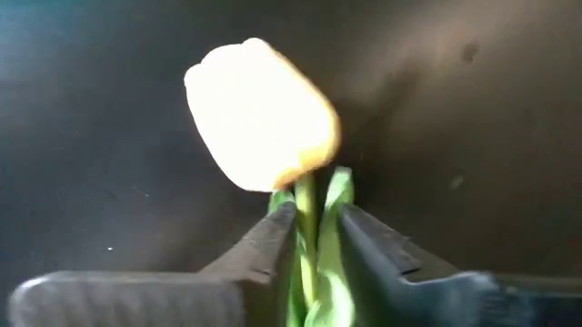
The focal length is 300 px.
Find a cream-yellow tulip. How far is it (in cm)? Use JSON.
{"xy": [259, 114], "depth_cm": 8.4}
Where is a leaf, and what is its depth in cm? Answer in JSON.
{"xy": [336, 196], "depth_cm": 10.4}
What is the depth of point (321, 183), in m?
0.11
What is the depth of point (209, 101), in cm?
8.5
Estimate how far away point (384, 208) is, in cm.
11.8
